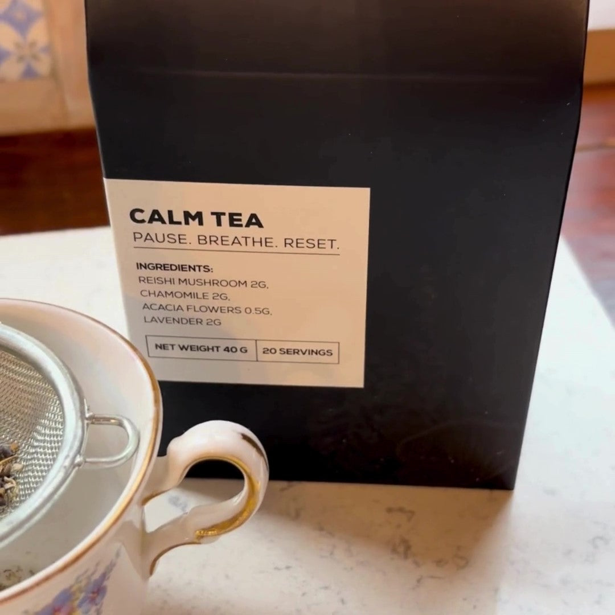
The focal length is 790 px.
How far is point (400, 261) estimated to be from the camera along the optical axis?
317 millimetres

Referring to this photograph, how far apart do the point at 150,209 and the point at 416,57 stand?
4.6 inches

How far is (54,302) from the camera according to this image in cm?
51

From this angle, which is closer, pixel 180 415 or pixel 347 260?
pixel 347 260

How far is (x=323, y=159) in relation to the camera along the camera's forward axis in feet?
0.96

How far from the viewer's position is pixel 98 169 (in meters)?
0.66

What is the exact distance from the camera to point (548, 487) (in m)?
0.40

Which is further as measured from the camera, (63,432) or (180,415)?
(180,415)

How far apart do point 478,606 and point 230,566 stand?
112mm

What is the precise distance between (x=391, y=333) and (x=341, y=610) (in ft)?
0.40

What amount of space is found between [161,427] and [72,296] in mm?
260

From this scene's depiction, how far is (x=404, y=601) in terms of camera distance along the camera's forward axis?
13.6 inches

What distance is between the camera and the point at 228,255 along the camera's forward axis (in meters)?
0.32

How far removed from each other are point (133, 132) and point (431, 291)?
0.44 ft

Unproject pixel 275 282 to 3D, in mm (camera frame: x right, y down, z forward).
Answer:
(-13, -11, 327)

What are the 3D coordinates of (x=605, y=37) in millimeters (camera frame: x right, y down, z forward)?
(280, -253, 741)

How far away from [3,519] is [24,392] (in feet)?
0.25

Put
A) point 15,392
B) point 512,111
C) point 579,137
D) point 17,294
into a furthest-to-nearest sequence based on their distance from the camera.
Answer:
point 579,137
point 17,294
point 15,392
point 512,111

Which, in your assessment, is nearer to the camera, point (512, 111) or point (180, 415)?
point (512, 111)

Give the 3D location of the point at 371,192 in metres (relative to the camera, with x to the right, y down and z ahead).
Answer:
(0.02, -0.04, 0.30)

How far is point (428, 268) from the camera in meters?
0.32

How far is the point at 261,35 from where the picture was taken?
272mm

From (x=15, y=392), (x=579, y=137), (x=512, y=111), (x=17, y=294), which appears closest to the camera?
(x=512, y=111)
